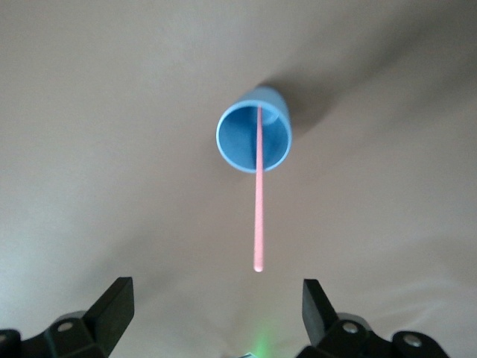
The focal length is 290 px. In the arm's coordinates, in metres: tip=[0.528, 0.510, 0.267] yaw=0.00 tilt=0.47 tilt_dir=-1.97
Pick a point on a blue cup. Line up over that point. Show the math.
Blue cup: at (235, 134)
Going straight down, the gripper lands at: (256, 162)
Offset right in the image ~ -0.033 m
Offset up in the image ~ 0.003 m
Image right, in the arm's axes = (cos(yaw), sin(yaw)) = (cos(0.00), sin(0.00)) = (1.000, 0.000)
Image up, in the arm's axes = (-sin(yaw), cos(yaw)) = (0.000, 1.000)
Move = offset right * image right + offset up * image up = -0.033 * (1.000, 0.000) + 0.003 * (0.000, 1.000) = (-0.033, 0.003) m
Goal = tip + move = (0.528, 0.510) + (-0.033, 0.003) = (0.495, 0.513) m
Distance to move = sqrt((-0.033)**2 + 0.003**2) = 0.033 m
Lined up before the move (within 0.02 m)? 0.033 >= 0.02, so no
